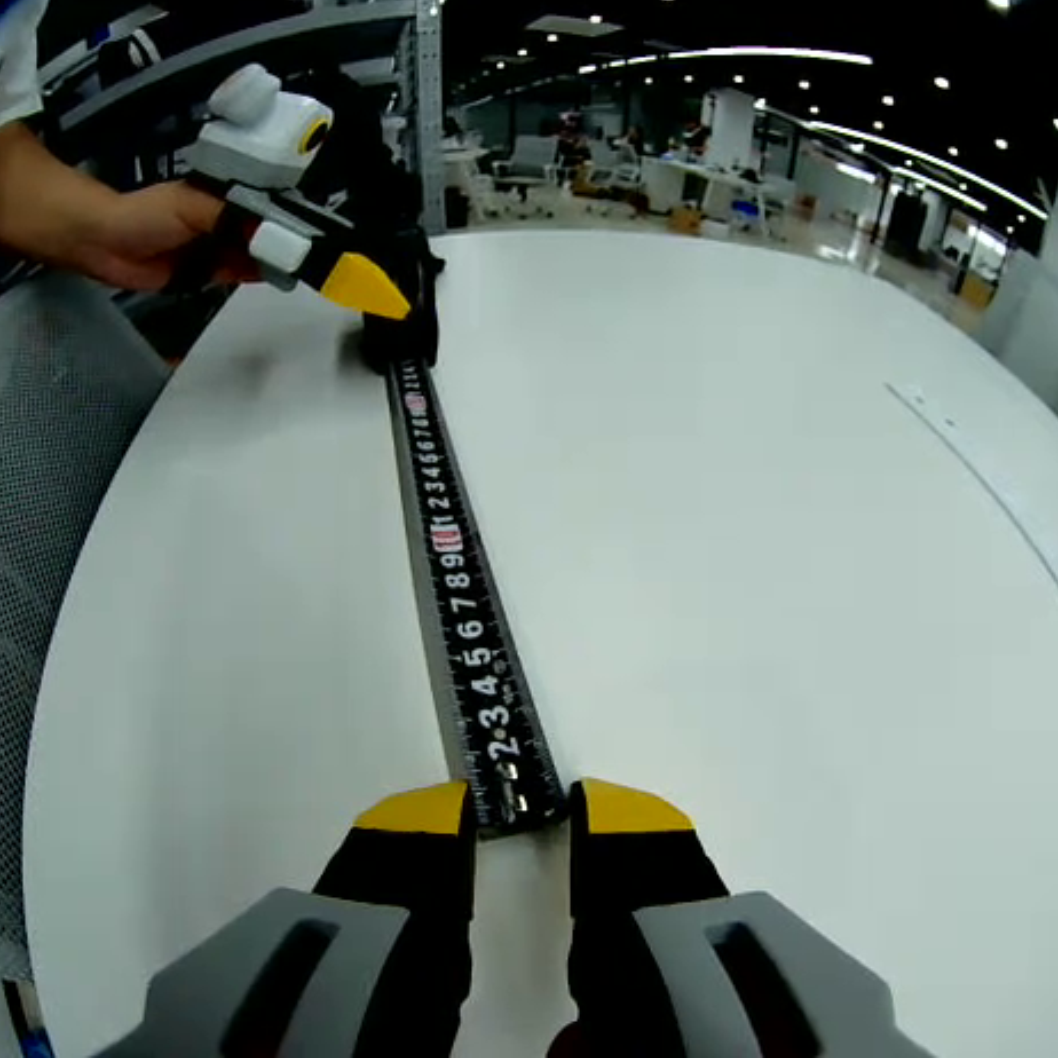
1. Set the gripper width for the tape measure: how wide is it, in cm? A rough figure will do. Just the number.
3
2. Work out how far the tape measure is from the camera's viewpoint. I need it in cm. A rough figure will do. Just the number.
14
